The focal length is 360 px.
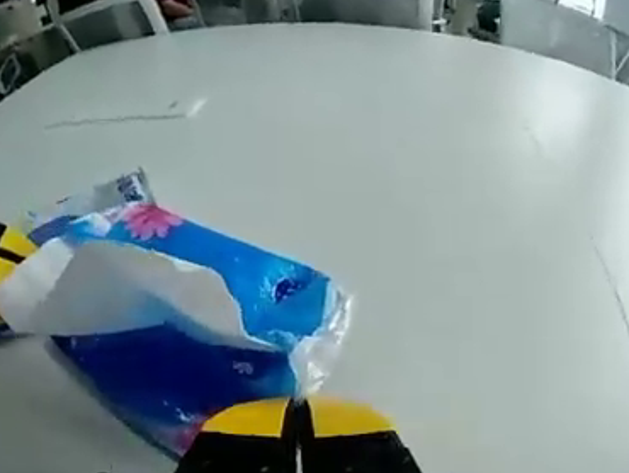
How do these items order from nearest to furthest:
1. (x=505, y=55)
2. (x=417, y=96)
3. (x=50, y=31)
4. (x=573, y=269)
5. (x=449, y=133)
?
(x=573, y=269)
(x=449, y=133)
(x=417, y=96)
(x=505, y=55)
(x=50, y=31)

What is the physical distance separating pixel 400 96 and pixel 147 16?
0.924m

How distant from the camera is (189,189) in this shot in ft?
1.072

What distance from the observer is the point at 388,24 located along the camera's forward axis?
921 mm

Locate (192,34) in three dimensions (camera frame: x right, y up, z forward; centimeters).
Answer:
(-35.0, 60.1, 90.7)

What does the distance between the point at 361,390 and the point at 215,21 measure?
1683 millimetres

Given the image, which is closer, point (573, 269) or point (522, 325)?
point (522, 325)

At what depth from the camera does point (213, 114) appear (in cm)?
45.3

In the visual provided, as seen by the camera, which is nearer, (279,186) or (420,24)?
(279,186)

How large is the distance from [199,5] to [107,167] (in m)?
1.432

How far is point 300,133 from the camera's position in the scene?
0.406 meters

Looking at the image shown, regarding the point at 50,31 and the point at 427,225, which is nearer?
the point at 427,225

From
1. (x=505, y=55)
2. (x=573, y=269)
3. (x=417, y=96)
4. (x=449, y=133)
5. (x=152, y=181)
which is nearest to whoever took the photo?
(x=573, y=269)

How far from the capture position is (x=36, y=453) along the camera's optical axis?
143 millimetres

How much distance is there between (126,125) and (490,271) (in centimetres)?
48.5

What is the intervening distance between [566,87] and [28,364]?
105.2cm

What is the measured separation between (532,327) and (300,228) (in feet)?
0.644

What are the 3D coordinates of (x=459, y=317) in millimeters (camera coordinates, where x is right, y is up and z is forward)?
(100, -55, 229)

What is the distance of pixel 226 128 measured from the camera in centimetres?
41.9

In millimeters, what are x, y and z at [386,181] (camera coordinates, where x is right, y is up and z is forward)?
(69, 52, 337)

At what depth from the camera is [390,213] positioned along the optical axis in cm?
30.3

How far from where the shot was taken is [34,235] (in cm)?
26.0

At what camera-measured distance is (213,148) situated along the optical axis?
0.383 m
